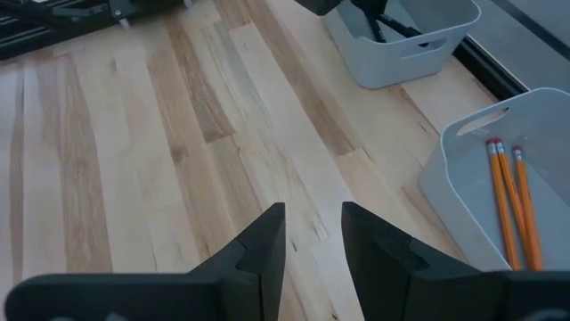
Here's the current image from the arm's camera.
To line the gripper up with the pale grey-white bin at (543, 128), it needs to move 0.25 m to the right.
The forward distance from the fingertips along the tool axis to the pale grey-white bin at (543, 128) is 0.19 m.
